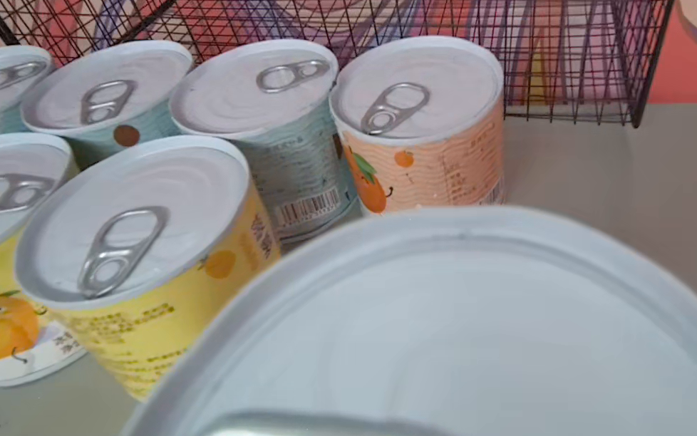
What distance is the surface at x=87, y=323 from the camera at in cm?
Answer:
About 16.6 centimetres.
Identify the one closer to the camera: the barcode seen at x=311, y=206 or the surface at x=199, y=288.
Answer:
The surface at x=199, y=288.
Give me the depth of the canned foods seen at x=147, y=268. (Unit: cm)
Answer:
About 16.6 centimetres.
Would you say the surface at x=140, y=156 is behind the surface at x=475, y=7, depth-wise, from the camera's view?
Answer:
No.
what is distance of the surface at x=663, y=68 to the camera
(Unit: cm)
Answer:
About 37.8 centimetres.
